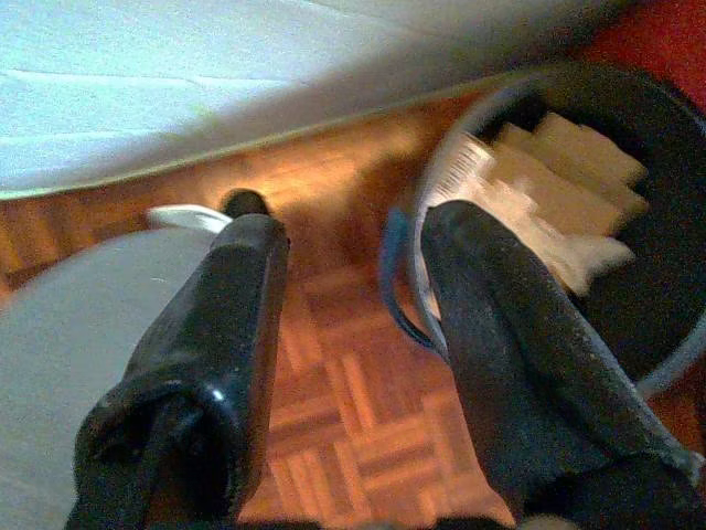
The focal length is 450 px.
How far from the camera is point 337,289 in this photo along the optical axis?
659 millimetres

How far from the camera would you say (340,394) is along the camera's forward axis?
696 mm

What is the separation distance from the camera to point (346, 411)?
701 mm

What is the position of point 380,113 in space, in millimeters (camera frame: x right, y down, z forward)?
(38, -203, 608)

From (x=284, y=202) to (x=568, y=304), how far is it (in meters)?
0.58

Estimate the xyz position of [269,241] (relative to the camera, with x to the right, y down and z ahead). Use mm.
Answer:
(-15, -4, 81)

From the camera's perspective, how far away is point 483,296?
0.07 metres

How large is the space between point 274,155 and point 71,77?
1.135 feet

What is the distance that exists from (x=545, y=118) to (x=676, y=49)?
121mm

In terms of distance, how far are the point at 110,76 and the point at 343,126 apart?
365 mm

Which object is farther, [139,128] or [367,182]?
[367,182]

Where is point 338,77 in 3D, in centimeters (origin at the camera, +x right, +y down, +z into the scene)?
(-1.3, -16.6, 40.1)

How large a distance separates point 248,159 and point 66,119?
0.955 ft

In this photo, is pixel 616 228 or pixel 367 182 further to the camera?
pixel 367 182

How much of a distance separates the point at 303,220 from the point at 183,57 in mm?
360

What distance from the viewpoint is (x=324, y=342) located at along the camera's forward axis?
0.68 meters

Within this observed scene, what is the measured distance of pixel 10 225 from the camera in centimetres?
59.1

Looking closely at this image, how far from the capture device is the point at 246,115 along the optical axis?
45.4 cm

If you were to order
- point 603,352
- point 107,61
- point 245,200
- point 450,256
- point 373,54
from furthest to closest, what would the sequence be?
1. point 245,200
2. point 373,54
3. point 107,61
4. point 450,256
5. point 603,352

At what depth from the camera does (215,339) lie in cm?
6.0

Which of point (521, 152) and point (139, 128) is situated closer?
point (139, 128)

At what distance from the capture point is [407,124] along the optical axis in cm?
61.4

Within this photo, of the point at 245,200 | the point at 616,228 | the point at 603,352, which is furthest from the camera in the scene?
the point at 245,200
